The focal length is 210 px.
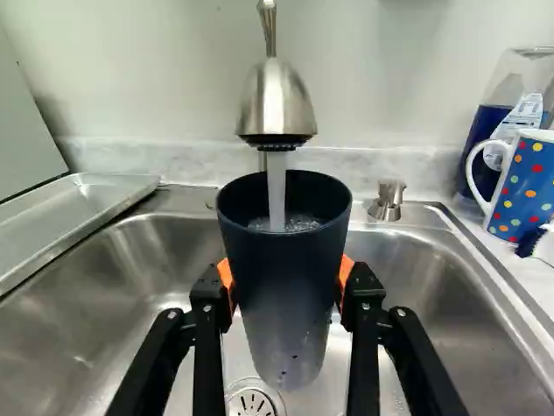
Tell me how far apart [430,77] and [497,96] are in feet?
0.34

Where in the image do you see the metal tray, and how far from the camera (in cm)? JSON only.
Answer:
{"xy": [72, 218], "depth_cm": 37.7}

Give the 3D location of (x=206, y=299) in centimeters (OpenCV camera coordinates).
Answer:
(-4.1, 5.4, 12.0)

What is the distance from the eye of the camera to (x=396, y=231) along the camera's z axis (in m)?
0.32

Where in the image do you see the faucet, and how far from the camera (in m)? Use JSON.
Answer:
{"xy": [277, 104], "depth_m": 0.120}

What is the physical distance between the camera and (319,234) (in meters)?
0.09

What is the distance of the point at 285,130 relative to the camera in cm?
11.6

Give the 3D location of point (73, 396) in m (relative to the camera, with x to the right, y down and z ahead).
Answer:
(-0.293, 0.271, 0.283)

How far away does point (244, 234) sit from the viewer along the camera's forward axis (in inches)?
3.58

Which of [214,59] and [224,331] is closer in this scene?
[224,331]

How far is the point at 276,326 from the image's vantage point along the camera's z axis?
119 mm

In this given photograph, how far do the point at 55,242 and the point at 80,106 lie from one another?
0.36 metres

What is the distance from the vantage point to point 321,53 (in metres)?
0.35

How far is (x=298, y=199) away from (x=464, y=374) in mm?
265

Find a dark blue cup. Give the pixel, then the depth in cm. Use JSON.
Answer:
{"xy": [284, 299], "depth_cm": 10.5}

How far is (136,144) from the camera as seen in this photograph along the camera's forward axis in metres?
0.47

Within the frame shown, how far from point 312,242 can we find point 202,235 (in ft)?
1.10

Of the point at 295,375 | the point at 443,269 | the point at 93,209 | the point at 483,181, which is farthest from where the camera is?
the point at 93,209

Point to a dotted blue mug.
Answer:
(527, 186)

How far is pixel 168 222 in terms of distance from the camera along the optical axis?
388 millimetres

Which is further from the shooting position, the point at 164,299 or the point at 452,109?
the point at 164,299
